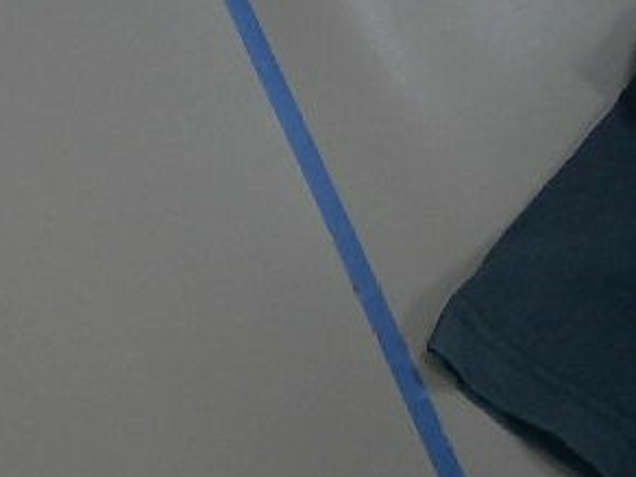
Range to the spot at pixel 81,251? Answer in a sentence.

The depth of the spot at pixel 81,251 is 39.0 centimetres.

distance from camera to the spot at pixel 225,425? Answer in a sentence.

Seen from the camera, the spot at pixel 225,425 lies at a depth of 37.7 centimetres.

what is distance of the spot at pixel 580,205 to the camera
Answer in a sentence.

From the lens, the spot at pixel 580,205 is about 44.3 centimetres away.

